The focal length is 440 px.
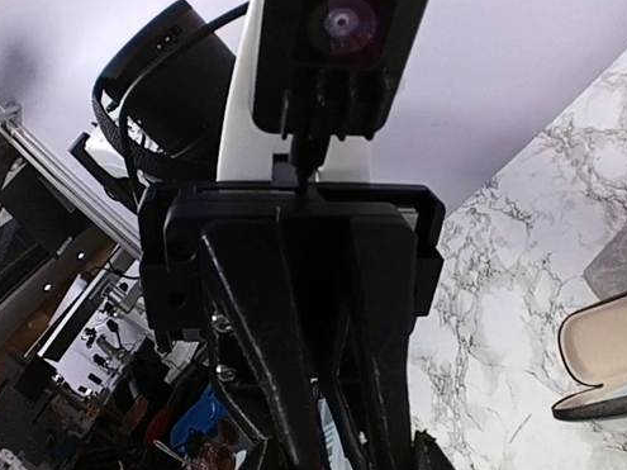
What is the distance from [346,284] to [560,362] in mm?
283

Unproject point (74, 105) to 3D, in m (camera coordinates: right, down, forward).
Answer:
(-0.439, -0.234, 0.695)

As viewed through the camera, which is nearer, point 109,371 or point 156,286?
point 156,286

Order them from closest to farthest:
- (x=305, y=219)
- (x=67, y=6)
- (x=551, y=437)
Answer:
(x=305, y=219), (x=551, y=437), (x=67, y=6)

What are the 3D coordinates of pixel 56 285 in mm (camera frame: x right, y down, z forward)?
(-2897, 561, 4327)

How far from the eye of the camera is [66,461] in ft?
8.081

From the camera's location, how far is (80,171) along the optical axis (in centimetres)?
75.1

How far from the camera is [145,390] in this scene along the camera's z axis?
129.20 inches

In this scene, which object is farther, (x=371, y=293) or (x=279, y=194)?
(x=279, y=194)

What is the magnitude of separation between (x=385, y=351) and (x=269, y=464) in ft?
0.122

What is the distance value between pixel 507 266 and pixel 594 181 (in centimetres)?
14.2

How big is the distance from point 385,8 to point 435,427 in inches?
15.16

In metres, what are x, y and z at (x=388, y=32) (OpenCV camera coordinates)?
(0.016, -0.046, 0.090)

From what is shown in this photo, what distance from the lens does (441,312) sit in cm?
50.5

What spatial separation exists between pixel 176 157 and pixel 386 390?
0.483ft

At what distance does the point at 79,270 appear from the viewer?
13.779 ft

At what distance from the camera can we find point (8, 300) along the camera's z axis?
13.589 ft

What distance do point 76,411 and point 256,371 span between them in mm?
3530

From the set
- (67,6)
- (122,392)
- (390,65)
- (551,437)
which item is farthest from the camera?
(122,392)

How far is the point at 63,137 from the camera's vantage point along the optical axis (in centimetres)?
72.3

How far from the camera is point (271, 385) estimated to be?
9.1cm

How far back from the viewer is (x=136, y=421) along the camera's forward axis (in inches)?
115.55

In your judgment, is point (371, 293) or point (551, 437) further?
point (551, 437)
